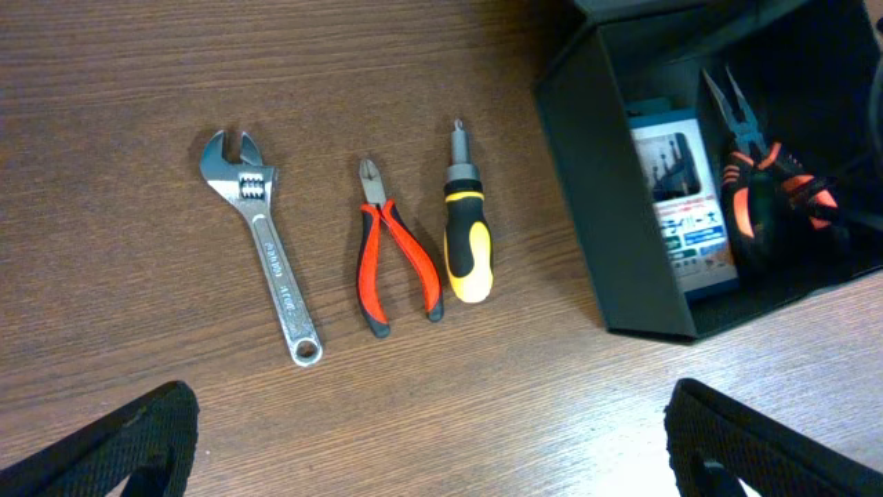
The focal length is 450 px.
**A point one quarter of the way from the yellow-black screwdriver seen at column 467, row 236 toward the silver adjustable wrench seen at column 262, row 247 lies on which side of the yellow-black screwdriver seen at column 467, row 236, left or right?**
Left.

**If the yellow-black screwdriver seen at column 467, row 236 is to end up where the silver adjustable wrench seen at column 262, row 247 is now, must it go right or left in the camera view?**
Left.

